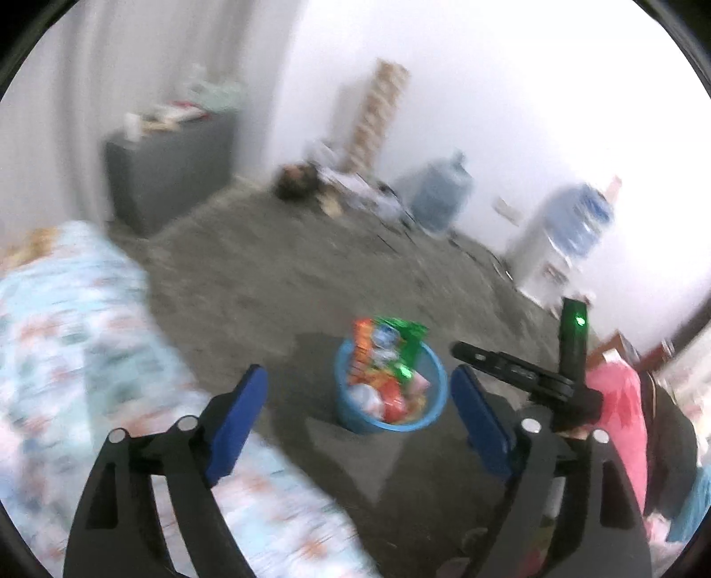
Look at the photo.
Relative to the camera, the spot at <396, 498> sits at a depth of 56.0 centimetres.
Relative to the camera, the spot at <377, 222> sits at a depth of 134.7 centimetres.
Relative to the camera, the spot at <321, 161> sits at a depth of 140.6 centimetres.
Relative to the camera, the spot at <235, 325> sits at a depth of 76.0 centimetres.
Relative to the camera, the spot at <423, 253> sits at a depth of 128.7 centimetres.
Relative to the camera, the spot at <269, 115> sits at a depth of 100.2 centimetres.
